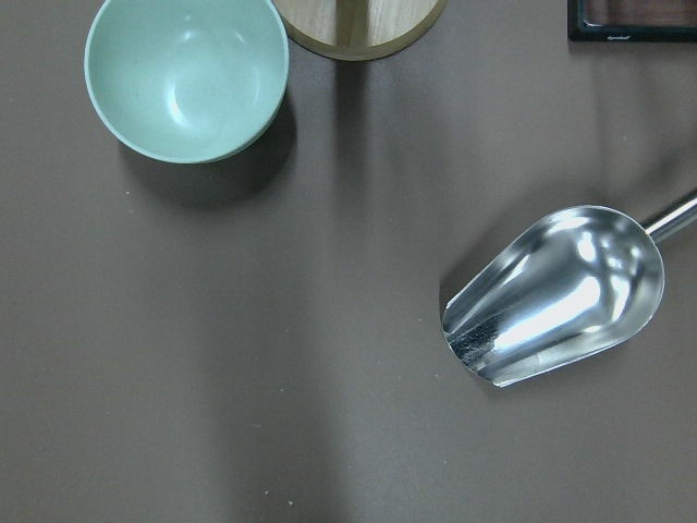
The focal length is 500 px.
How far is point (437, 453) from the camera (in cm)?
37.0
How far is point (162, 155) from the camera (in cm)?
33.5
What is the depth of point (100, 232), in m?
0.380
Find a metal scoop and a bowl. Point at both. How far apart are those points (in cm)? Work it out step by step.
Metal scoop: at (557, 293), depth ≈ 34.7 cm
Bowl: at (186, 76), depth ≈ 37.5 cm
Offset across the image ≈ 30.9 cm
Depth offset = 37.5 - 34.7 = 2.8 cm
Distance = sqrt(offset across the image^2 + depth offset^2) = sqrt(30.9^2 + 2.8^2) = 31.0 cm
